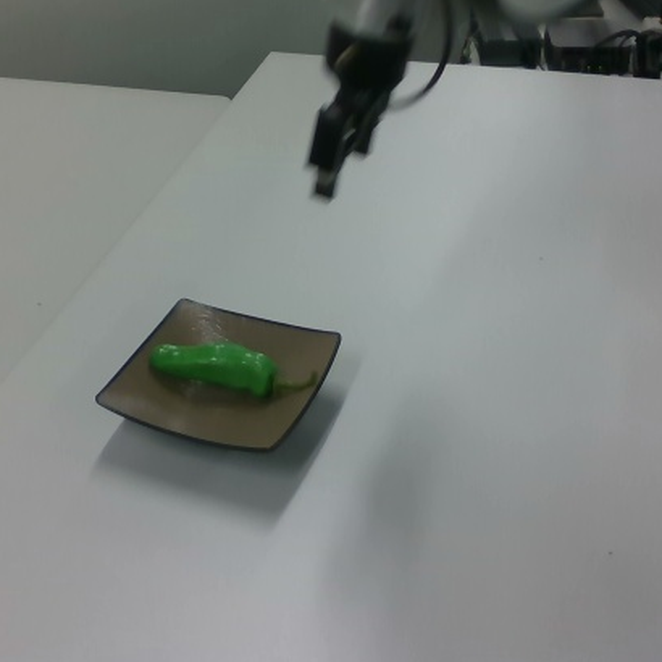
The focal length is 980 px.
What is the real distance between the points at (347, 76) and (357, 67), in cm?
1.3
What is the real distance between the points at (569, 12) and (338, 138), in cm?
21.8
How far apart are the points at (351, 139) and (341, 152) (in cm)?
1.4
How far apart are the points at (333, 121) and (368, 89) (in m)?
0.04
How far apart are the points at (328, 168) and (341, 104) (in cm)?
5.8
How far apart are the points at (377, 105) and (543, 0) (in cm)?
23.5
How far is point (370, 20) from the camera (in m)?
0.81
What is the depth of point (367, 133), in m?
0.98
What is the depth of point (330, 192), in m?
0.93
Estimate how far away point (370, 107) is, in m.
0.89
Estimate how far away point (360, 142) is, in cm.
99.3
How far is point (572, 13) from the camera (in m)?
0.73
